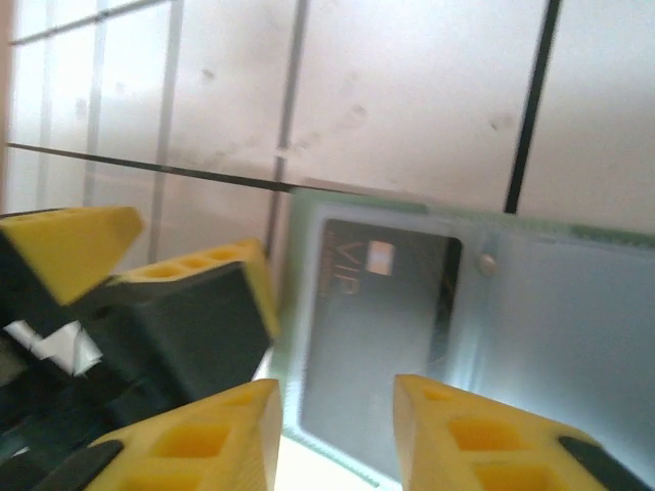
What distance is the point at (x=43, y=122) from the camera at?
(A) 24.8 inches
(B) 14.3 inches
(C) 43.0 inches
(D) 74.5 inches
(B)
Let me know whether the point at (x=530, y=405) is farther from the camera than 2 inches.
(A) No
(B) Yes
(B)
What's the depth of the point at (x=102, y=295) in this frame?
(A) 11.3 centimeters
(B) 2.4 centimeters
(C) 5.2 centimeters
(A)
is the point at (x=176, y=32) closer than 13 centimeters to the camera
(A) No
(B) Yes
(A)
